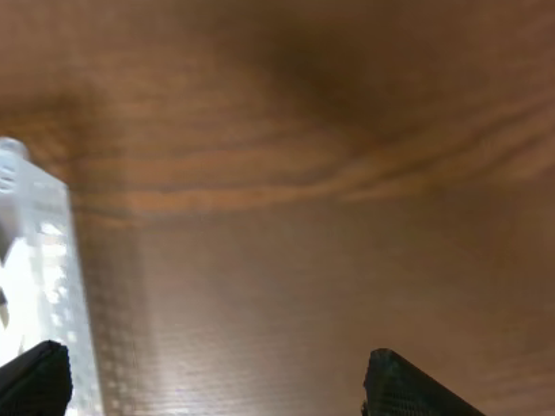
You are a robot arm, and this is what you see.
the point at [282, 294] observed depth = 311 mm
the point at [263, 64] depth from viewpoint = 321 mm
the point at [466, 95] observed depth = 333 mm
